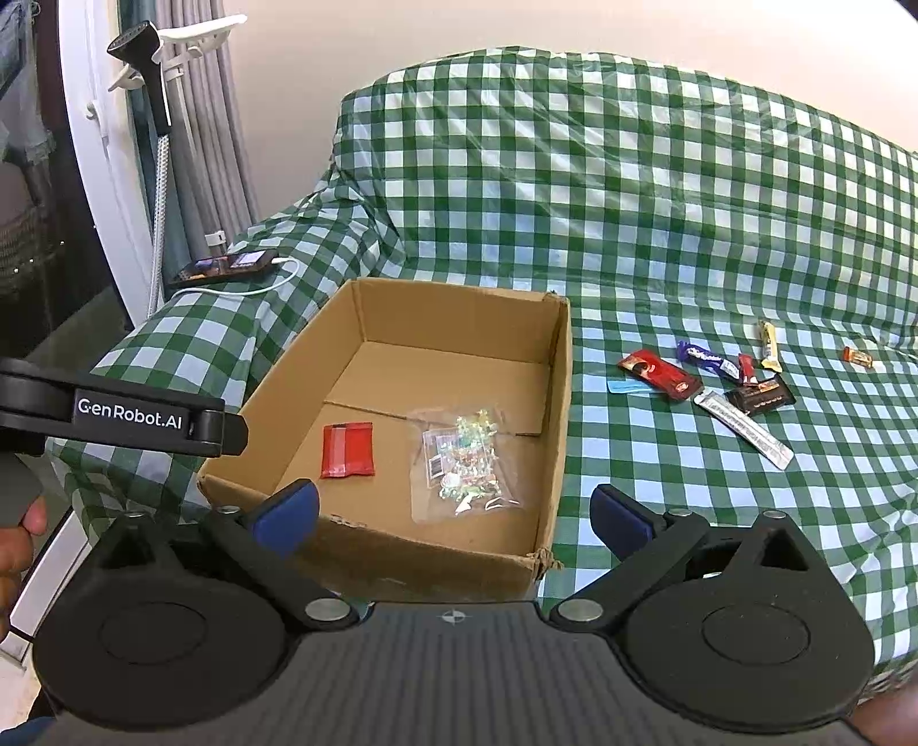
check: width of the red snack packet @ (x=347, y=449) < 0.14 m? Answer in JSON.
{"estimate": true}
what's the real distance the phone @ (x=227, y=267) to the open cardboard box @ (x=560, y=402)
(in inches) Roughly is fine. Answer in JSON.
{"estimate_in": 18}
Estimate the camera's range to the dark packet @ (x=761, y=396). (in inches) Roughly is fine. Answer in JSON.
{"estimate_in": 20}
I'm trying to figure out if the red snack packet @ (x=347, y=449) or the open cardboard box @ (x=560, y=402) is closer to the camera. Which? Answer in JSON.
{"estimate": "open cardboard box"}
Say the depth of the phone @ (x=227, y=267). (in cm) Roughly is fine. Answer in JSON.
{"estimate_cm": 52}
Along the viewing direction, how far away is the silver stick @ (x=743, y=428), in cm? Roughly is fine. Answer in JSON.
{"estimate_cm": 48}
